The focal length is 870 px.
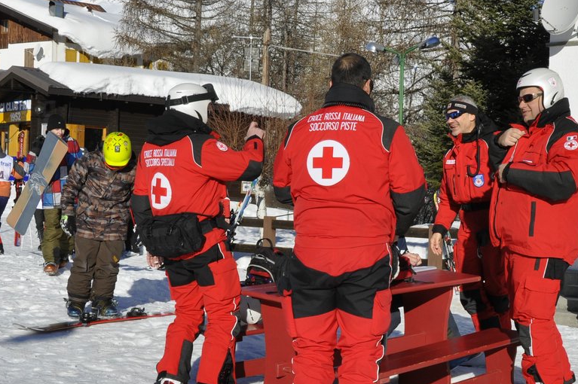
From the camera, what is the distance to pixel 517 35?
19825mm

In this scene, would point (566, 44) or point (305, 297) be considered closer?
point (305, 297)

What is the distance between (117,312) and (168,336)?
3676 millimetres

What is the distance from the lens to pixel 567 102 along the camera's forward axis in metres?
5.38

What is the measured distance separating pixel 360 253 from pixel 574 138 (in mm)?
1684

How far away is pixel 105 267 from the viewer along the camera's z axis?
915 centimetres

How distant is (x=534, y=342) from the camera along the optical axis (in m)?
5.25

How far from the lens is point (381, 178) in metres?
4.51

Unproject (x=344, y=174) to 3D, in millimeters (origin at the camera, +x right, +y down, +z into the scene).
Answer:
(288, -89, 4481)

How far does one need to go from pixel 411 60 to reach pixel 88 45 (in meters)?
16.3

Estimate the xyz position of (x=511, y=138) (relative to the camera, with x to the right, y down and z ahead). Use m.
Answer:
(1.51, -0.37, 5.85)

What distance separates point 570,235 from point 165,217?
2.55m

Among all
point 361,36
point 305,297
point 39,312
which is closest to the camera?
point 305,297

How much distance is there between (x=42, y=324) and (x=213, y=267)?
3538mm

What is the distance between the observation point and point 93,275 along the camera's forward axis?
30.0 feet

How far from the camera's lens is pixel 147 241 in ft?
18.7

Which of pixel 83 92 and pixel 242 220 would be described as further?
pixel 83 92

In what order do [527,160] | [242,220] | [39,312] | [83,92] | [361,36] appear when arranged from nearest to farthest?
[527,160] < [39,312] < [242,220] < [83,92] < [361,36]

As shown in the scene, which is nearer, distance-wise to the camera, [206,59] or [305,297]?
[305,297]

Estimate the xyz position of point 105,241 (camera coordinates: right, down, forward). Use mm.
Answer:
(-1847, 513, 9125)

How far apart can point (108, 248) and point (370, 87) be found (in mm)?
4971

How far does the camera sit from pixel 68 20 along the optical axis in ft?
150

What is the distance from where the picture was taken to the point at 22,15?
45.7 m
